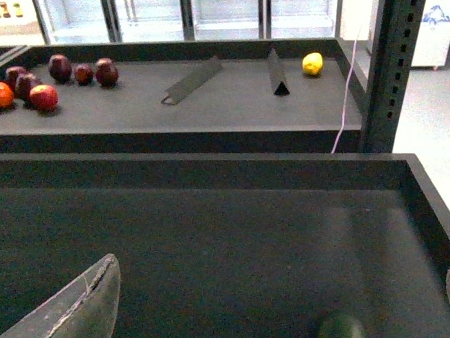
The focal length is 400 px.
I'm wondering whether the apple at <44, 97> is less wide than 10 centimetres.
yes
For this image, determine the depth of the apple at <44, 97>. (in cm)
112.7
